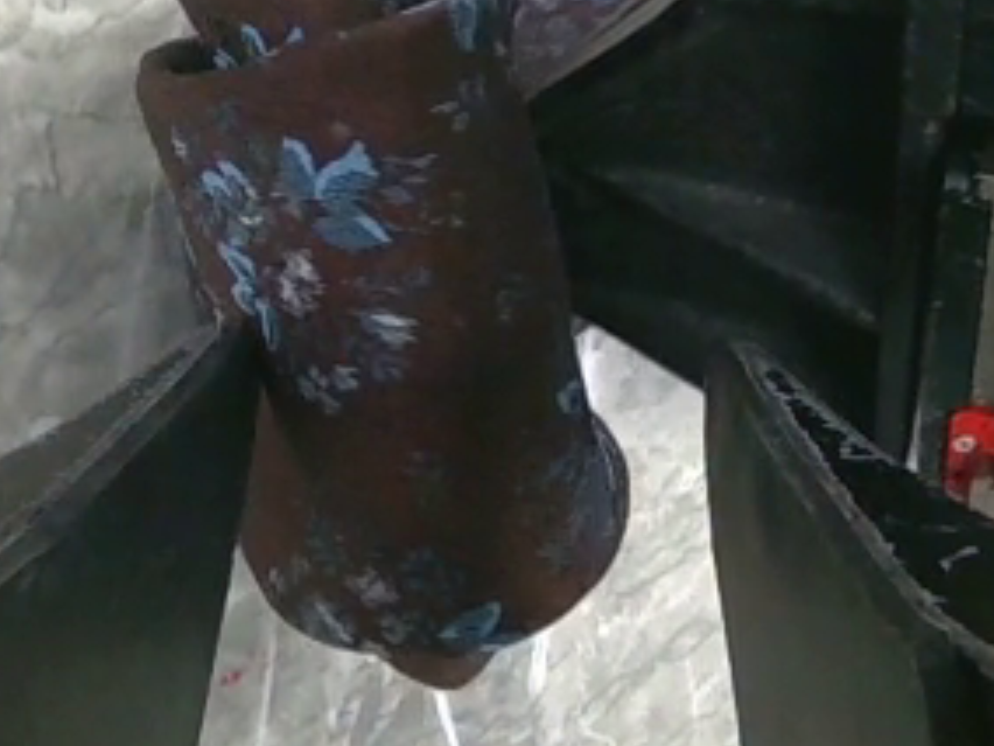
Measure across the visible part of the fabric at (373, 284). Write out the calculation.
Real size ≈ 3.6 cm
Edges: (229, 318), (556, 242)
Size in pixels = √((556 - 229)² + (318 - 242)²) = 336 px
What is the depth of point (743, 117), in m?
0.15
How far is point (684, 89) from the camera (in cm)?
15.6
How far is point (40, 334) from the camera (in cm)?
18.2
